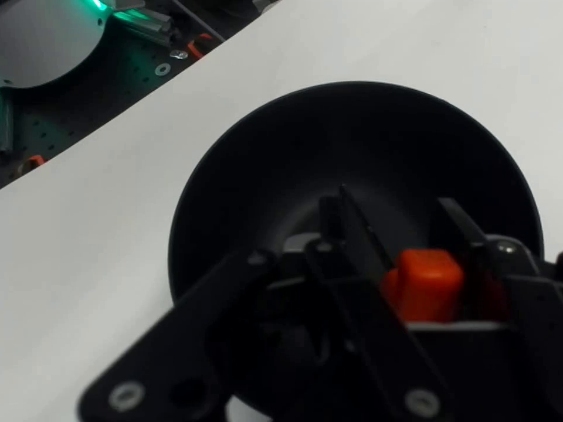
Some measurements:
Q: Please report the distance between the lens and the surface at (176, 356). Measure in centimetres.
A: 8.3 cm
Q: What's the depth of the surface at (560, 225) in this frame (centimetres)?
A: 24.8 cm
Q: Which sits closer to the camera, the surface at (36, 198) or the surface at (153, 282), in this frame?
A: the surface at (153, 282)
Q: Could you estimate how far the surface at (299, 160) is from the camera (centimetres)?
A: 29.4 cm
